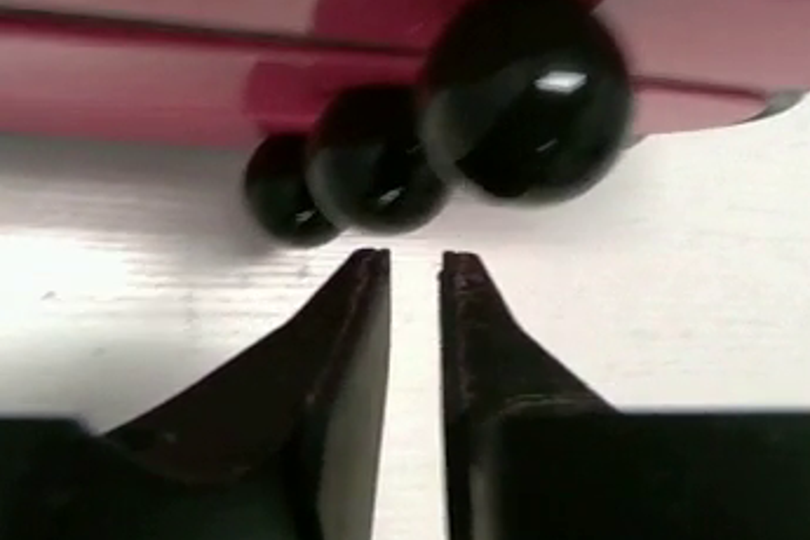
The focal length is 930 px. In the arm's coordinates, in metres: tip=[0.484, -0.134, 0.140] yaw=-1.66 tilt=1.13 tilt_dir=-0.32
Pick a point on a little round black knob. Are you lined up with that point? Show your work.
Little round black knob: pixel (280, 200)
Spot straight below the gripper: (236, 302)
Error right in the image ≈ 0.000 m
Error up in the image ≈ 0.023 m
Image right, in the arm's axes = (cos(yaw), sin(yaw)) = (cos(-1.66), sin(-1.66)) = (-0.089, -0.996)
Image up, in the arm's axes = (-sin(yaw), cos(yaw)) = (0.996, -0.089)
Move = error right * image right + error up * image up = 0.000 * (-0.089, -0.996) + 0.023 * (0.996, -0.089) = (0.023, -0.002) m
New position = tip + move = (0.484, -0.134) + (0.023, -0.002) = (0.507, -0.136) m
Length of the move = sqrt(0.023^2 + (-0.002)^2) = 0.023 m
Lined up (within 0.02 m)? 0.023 >= 0.02, so no
